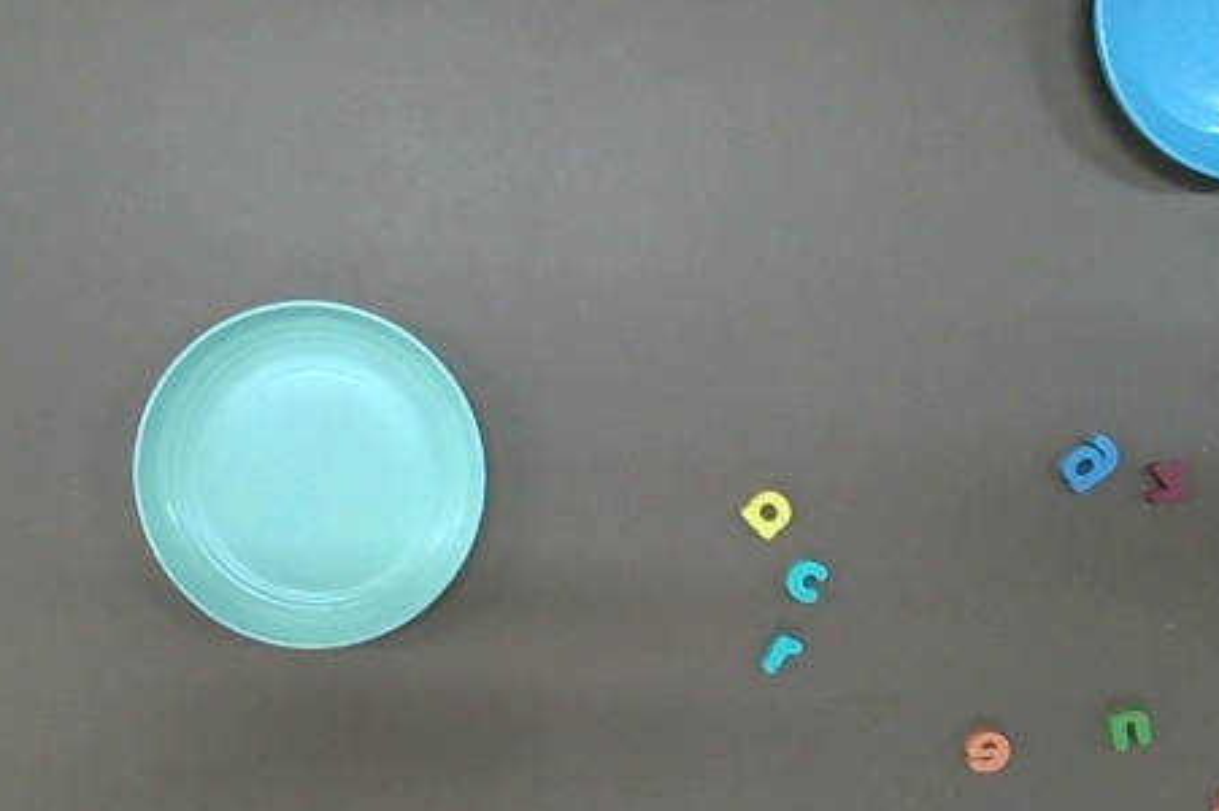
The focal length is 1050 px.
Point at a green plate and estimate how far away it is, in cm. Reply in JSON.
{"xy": [314, 474], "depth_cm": 61.0}
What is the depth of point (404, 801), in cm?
64.5
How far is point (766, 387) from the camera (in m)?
0.61
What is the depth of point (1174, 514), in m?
0.62
